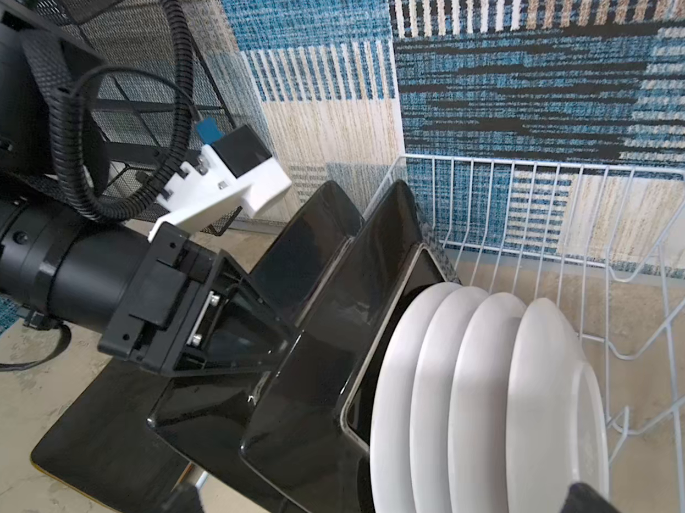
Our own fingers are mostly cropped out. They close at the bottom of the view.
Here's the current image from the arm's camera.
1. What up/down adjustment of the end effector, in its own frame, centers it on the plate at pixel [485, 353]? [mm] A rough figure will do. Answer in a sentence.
For the arm to point straight at the plate at pixel [485, 353], its up/down shift in the gripper frame is 37 mm down.
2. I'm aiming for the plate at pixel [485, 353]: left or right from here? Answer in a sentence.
With respect to the fingers, the plate at pixel [485, 353] is located on the right.
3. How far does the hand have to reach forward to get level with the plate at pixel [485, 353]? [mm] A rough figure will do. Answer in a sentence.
The axial distance from the jaws to the plate at pixel [485, 353] is 121 mm.
